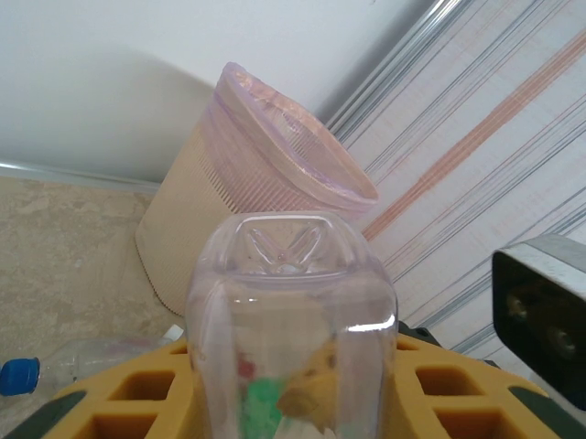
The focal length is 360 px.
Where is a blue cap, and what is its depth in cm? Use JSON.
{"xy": [19, 374], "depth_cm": 31.4}
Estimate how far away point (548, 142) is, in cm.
63.6
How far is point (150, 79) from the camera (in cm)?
60.9
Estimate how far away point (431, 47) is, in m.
0.766
